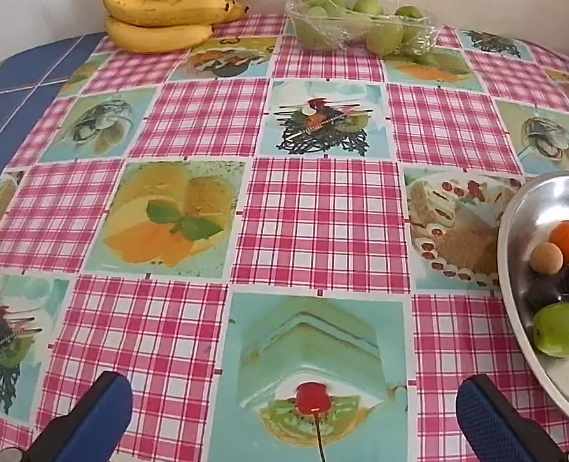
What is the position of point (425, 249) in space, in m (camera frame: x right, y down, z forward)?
(0.103, 0.013, 0.271)

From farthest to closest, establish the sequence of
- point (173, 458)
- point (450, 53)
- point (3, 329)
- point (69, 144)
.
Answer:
point (450, 53) > point (69, 144) > point (3, 329) > point (173, 458)

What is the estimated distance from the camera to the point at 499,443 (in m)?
0.074

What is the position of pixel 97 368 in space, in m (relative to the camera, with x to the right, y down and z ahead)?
(-0.124, 0.088, 0.226)

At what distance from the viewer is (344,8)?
0.465 m

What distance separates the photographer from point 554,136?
1.129ft

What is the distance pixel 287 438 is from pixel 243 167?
21.7cm

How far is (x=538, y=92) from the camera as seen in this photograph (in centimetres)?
38.7

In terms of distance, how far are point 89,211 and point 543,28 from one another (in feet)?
2.190

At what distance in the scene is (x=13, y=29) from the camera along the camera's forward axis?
0.541m

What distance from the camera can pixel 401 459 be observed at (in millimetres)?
185

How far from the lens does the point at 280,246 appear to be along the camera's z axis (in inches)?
10.95

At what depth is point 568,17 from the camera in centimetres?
42.9

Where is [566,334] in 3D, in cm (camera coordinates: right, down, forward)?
(17.8, 6.2, 19.3)

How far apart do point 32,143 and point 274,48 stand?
316 mm

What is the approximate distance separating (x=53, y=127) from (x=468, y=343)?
471 mm

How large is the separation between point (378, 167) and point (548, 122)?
0.235 metres

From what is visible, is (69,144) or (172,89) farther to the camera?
(172,89)

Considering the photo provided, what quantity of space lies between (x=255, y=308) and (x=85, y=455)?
179mm

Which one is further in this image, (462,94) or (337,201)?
(462,94)

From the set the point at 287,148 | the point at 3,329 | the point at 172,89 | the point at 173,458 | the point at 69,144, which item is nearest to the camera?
the point at 173,458

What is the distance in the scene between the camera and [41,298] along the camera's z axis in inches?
10.27

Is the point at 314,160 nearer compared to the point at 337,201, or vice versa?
the point at 337,201
